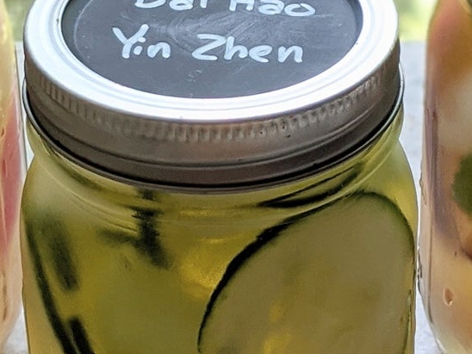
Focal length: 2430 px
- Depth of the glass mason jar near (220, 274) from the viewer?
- 0.479 m
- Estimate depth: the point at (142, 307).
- 0.484 m
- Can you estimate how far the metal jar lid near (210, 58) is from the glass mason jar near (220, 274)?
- 0.043 m
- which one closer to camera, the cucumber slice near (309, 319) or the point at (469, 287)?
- the cucumber slice near (309, 319)
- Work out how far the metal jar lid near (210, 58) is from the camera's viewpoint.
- 0.479 m
